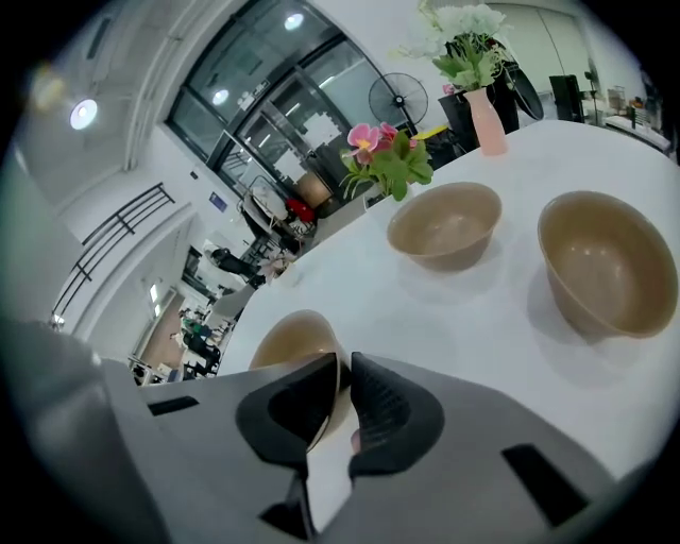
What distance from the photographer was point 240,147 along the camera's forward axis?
2.366 meters

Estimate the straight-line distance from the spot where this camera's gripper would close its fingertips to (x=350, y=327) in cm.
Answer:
11.1

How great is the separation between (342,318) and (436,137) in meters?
2.274

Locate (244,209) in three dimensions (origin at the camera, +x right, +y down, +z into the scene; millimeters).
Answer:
(-2023, -1329, 2834)

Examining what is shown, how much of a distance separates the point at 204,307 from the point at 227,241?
316.8 cm

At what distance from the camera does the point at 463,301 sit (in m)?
0.148

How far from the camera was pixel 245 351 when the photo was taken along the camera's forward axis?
352 millimetres

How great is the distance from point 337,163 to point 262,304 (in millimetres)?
3144

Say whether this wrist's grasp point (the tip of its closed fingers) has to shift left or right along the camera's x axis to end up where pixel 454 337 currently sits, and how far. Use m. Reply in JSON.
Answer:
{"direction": "right", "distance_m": 0.112}

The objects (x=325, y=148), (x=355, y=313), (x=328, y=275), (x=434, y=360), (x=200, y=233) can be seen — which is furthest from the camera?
(x=200, y=233)

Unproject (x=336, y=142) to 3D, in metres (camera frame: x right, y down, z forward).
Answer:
(-0.151, -2.374, 2.409)

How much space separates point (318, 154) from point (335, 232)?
1.555 meters

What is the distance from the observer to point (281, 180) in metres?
2.946

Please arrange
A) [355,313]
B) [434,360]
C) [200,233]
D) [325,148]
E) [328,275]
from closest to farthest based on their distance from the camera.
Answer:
1. [434,360]
2. [355,313]
3. [328,275]
4. [325,148]
5. [200,233]

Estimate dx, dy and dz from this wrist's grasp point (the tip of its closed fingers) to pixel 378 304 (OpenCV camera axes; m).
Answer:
(0.053, -0.014, 0.105)

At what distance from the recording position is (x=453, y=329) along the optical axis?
13.7 cm

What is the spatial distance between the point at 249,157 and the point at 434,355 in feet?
13.293

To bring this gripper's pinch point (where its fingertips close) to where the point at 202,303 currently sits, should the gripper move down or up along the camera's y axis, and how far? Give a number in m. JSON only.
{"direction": "down", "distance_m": 0.996}

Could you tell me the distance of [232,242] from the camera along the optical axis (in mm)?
3780

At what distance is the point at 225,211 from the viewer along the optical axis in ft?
10.276

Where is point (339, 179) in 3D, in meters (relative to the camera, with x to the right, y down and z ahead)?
(-0.103, -1.908, 2.912)

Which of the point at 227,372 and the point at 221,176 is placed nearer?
the point at 227,372

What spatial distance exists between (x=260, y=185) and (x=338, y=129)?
1.793 meters

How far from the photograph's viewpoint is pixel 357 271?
0.280 metres

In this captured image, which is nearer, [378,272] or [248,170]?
[378,272]

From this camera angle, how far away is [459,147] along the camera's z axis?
1.648 m

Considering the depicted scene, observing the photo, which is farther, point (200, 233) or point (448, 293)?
point (200, 233)
